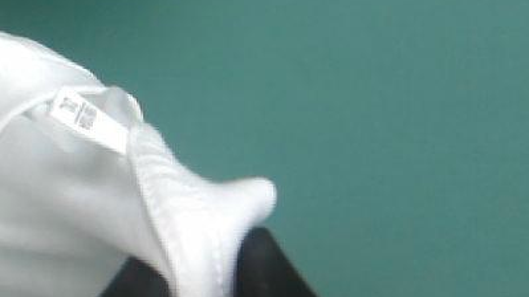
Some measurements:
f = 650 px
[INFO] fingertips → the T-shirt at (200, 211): 2.0 centimeters
